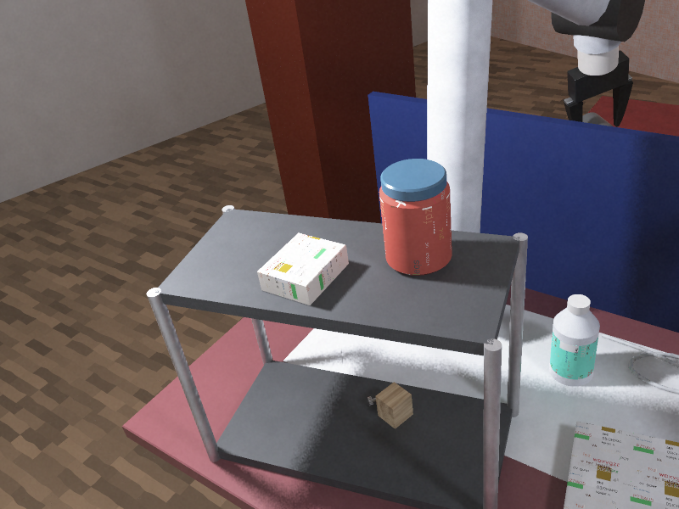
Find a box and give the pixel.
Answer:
[303, 268]

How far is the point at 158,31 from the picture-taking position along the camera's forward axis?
3272 mm

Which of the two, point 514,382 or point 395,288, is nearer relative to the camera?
point 395,288

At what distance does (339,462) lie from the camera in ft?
2.95

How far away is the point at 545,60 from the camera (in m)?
3.78

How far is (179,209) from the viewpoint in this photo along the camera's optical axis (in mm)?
2906

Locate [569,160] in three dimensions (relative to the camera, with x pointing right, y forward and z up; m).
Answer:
(0.416, 1.185, 0.169)

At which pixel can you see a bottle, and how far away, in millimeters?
(574, 343), 928 millimeters

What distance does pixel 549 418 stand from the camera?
0.94m

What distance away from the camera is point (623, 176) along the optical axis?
3.744 ft

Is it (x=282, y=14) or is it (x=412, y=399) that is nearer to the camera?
(x=412, y=399)

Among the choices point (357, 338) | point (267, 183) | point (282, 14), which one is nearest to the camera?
point (357, 338)

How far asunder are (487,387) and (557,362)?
1.163 feet

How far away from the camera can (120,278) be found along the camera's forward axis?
2.53 meters

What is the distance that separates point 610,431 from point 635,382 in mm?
135

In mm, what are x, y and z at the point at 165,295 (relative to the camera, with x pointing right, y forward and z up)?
(-204, 770, -48)

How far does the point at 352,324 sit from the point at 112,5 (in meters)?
2.92

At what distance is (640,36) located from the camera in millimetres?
3381

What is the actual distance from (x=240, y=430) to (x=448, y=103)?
553mm
